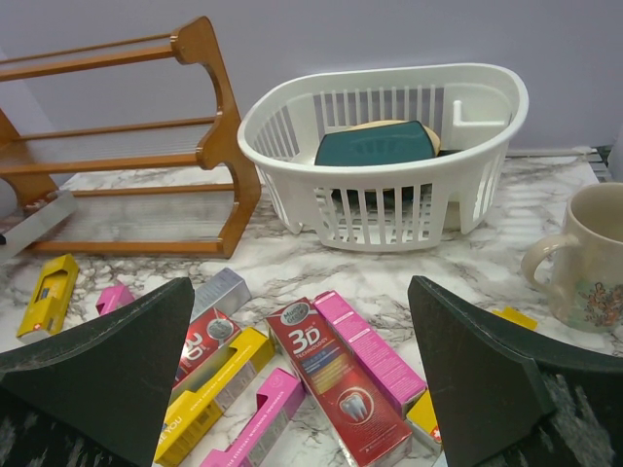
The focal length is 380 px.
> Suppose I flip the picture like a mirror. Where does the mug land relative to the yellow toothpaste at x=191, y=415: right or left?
left
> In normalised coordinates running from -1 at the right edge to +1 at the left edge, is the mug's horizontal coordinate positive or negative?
negative
